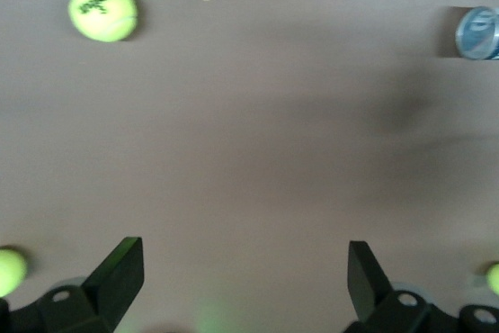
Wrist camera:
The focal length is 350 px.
fingertip aim correction toward the tennis ball at pixel x=102, y=9: left by 6.8 inches; up by 6.8 inches
